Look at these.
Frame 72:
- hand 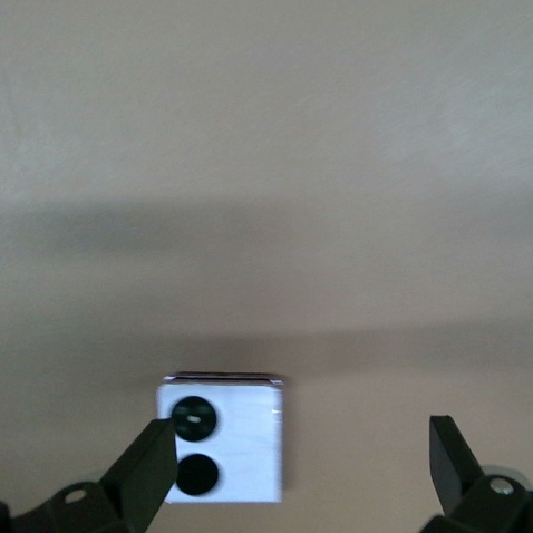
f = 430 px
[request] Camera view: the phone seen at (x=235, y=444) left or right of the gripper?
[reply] Left.
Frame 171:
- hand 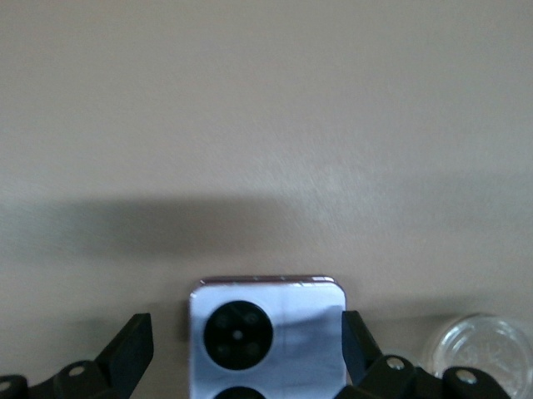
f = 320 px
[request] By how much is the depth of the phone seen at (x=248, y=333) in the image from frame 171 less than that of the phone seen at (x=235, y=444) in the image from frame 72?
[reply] 10.3cm.
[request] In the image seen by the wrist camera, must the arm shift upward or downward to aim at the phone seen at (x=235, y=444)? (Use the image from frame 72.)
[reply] Down.
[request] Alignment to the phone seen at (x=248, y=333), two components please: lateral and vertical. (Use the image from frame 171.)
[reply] Right 0.1cm, then down 0.5cm.
